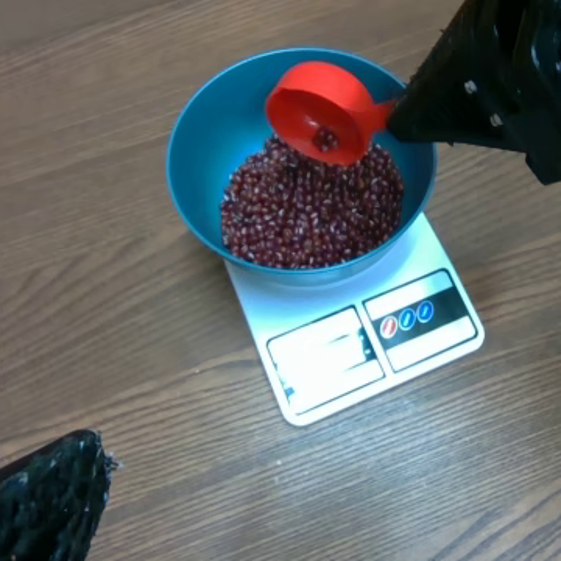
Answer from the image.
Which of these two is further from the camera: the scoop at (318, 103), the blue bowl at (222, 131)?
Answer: the blue bowl
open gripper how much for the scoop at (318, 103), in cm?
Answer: About 5.8 centimetres.
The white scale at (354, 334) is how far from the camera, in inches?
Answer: It's roughly 14.0 inches from the lens.
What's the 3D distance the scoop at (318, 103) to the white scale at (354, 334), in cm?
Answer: Around 15.6 centimetres.
